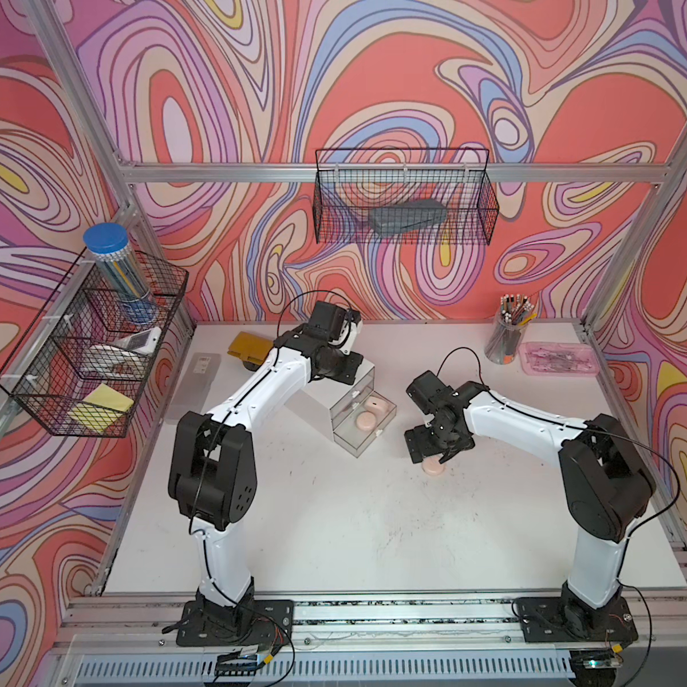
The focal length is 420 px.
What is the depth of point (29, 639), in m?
0.680
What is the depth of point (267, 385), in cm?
58.0
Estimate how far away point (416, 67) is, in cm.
79.2
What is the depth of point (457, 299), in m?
1.219
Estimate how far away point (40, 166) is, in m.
0.711
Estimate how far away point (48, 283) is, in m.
0.719
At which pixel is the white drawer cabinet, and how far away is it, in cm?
(323, 399), 88.2 cm
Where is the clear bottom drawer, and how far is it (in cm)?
(357, 421), 99.7 cm
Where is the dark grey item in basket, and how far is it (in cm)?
(405, 214), 90.0 cm
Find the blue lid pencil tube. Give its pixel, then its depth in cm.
(109, 244), 70.9 cm
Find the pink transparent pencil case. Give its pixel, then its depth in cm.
(537, 358), 113.9 cm
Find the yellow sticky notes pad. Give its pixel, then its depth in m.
(105, 407), 0.641 m
